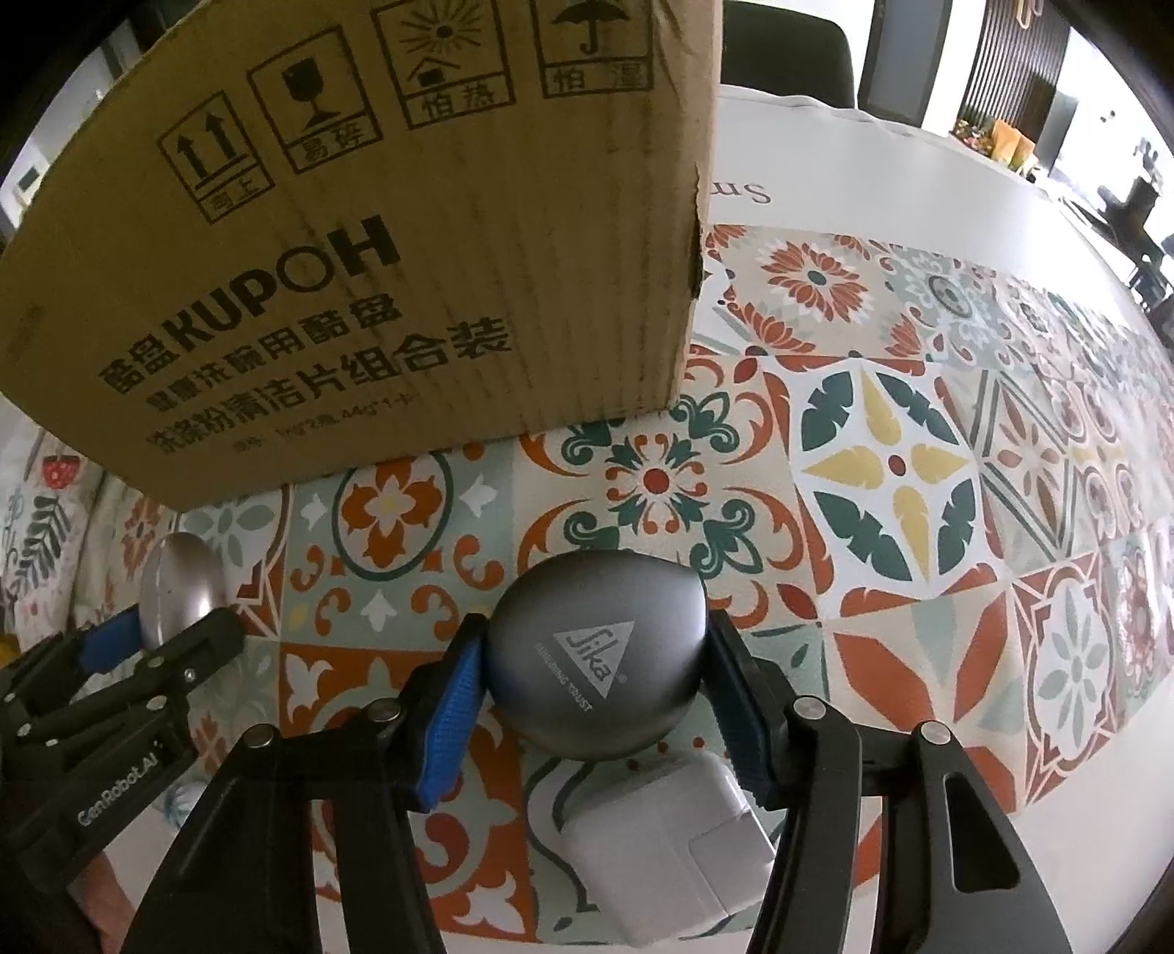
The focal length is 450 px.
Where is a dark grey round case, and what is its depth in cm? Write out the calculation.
Location: (599, 652)
Edges: (486, 640), (700, 667)
Span in pixels = √((700 − 486)² + (667 − 640)²) = 216 px
Physical span ≈ 4.9 cm
Depth = focal length × physical span / span in pixels = 450 × 4.9 / 216 = 10.2 cm
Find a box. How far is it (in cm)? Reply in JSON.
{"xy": [382, 243], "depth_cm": 6.9}
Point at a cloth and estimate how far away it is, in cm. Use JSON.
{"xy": [894, 470], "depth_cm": 13.7}
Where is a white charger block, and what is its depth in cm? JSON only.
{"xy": [668, 843], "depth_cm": 8.0}
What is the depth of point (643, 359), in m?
0.119
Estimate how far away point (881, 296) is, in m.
0.169
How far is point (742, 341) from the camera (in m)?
0.161
